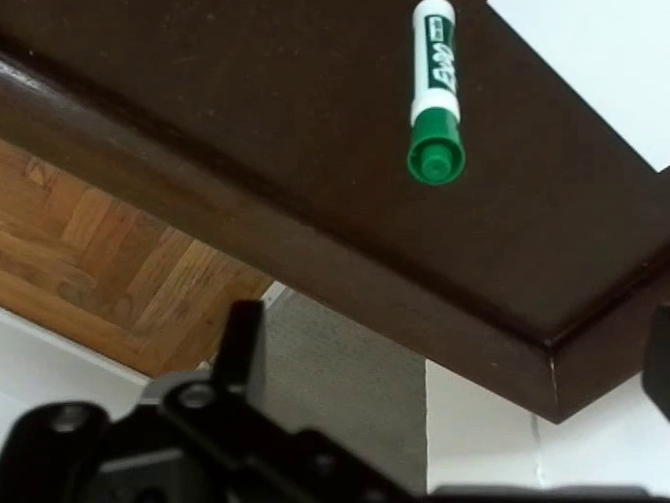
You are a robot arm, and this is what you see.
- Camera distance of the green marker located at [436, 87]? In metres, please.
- approximately 0.259 m
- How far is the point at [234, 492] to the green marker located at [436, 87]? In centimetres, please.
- approximately 19.2 cm
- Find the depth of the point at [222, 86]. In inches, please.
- approximately 13.9 in
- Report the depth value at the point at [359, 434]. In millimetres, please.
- approximately 1782 mm
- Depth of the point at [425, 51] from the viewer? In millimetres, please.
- approximately 280 mm
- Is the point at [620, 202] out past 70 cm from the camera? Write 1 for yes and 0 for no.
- 0
